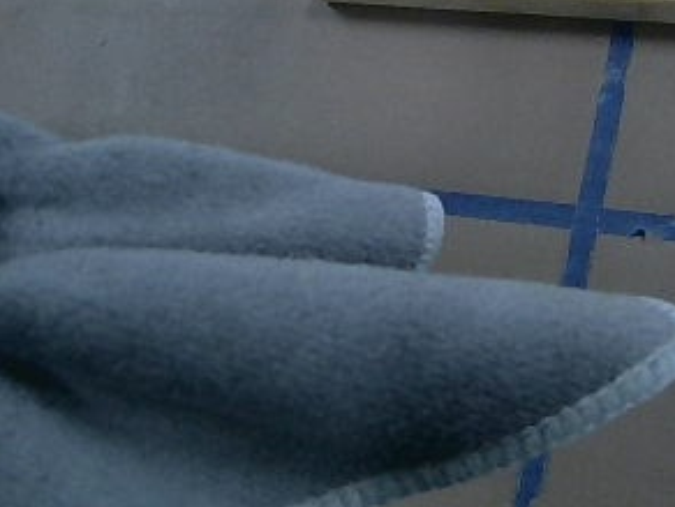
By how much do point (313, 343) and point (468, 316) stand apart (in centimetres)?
2.4

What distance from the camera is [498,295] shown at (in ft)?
0.528

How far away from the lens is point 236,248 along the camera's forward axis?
200 millimetres

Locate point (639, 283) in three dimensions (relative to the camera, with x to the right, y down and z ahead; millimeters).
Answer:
(105, 11, 371)

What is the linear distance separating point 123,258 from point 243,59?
32.0cm

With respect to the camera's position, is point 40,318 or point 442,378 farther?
point 40,318

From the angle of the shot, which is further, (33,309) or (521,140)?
(521,140)

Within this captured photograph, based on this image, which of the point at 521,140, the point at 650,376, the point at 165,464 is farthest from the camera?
the point at 521,140

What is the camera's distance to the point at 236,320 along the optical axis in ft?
0.550

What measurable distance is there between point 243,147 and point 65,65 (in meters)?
0.127

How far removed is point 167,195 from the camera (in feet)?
0.689

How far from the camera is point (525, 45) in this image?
0.428m

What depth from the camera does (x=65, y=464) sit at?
17.0 cm

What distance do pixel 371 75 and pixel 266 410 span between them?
30.8 centimetres

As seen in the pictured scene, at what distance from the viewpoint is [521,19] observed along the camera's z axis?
0.434 metres

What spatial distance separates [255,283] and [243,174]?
4.3cm

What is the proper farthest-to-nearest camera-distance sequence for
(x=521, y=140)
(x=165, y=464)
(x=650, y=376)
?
(x=521, y=140), (x=165, y=464), (x=650, y=376)

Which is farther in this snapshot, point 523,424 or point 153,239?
point 153,239

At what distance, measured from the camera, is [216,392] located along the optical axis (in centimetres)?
16.7

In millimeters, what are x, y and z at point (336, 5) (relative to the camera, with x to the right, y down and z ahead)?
(-1, -112, 479)

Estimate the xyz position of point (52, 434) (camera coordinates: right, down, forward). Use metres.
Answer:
(-0.044, 0.028, 0.173)

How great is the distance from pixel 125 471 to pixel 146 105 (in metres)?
0.356

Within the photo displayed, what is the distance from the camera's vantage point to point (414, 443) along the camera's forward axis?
15.8cm
